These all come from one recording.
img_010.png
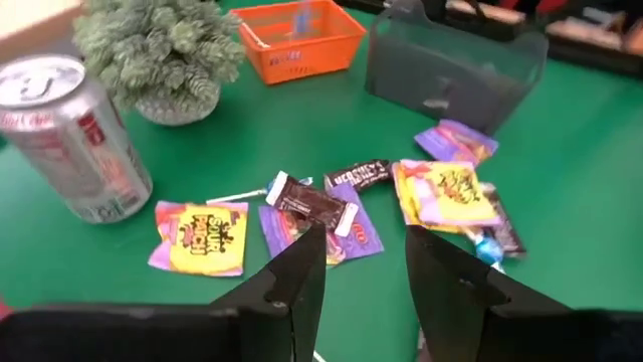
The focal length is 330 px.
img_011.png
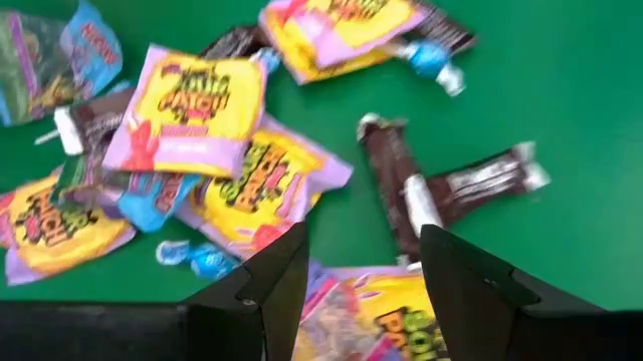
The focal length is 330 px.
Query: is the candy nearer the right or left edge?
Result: left
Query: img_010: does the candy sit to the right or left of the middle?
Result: left
